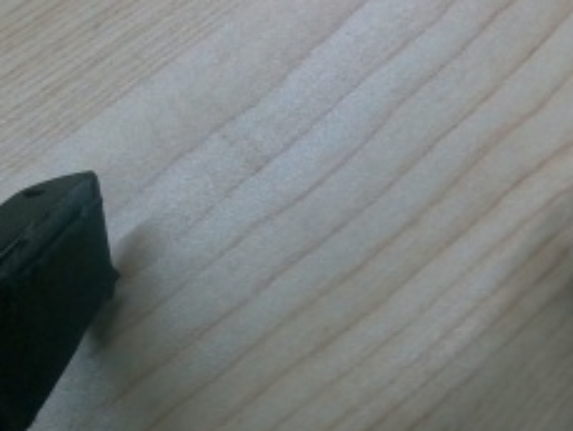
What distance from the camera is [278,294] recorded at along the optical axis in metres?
0.10

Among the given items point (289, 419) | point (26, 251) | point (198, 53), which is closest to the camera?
point (26, 251)

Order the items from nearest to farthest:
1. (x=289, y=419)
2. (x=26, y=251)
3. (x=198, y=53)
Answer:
(x=26, y=251) → (x=289, y=419) → (x=198, y=53)

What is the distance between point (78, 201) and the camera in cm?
8.1

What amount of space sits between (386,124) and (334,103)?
0.45 inches

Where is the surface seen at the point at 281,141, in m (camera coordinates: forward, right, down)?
(0.106, -0.001, -0.014)

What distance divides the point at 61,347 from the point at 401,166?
66 mm

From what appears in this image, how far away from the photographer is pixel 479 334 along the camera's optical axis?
0.306 ft

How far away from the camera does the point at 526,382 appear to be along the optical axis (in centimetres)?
9.0

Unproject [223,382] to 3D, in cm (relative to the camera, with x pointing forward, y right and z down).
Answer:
(9.3, -1.0, 2.8)

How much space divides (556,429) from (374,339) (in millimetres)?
33

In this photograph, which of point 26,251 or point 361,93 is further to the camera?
point 361,93

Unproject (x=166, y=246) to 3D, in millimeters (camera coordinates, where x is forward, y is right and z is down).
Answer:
(101, -22, 6)

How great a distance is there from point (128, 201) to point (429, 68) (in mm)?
66

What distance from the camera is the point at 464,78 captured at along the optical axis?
0.11 m

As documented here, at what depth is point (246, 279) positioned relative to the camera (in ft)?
0.32

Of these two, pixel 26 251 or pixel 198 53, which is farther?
pixel 198 53

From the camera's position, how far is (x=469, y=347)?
9.3 cm

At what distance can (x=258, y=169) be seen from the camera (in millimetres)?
105

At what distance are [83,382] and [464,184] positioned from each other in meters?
0.08

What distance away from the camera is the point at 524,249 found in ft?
0.32

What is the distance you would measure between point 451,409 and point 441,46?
7.2 cm

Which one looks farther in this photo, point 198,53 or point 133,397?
point 198,53
